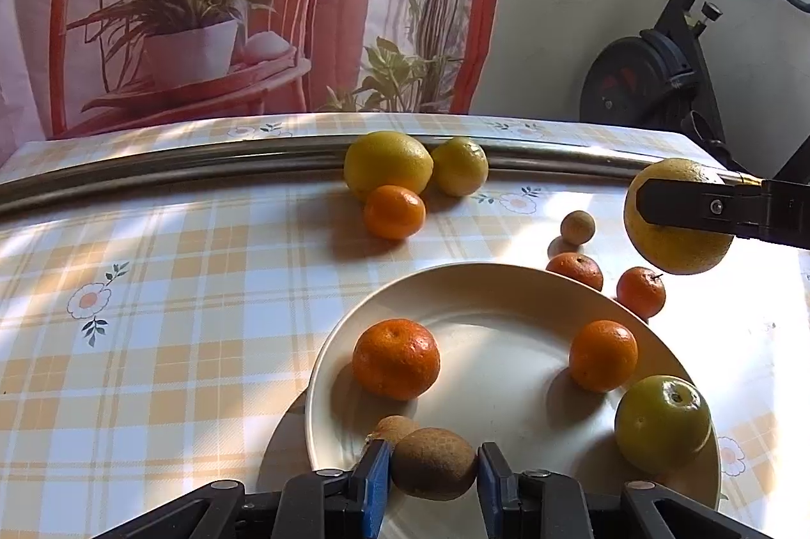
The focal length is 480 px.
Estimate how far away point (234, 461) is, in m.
0.20
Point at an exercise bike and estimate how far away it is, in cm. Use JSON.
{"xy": [647, 81], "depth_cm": 107.4}
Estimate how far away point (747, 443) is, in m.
0.24
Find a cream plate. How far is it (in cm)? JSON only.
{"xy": [502, 323], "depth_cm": 26.8}
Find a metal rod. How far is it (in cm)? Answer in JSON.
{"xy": [317, 152], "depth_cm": 34.5}
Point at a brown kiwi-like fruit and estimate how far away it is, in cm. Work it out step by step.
Position in the image: (434, 461)
Endpoints: (428, 499), (438, 429)
Apparent span = √((438 − 428)² + (499 − 429)²) = 71 px
True span ≈ 2.2 cm
Distance = focal length × true span ÷ apparent span = 480 × 2.2 ÷ 71 = 14.9 cm
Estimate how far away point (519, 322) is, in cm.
27.0
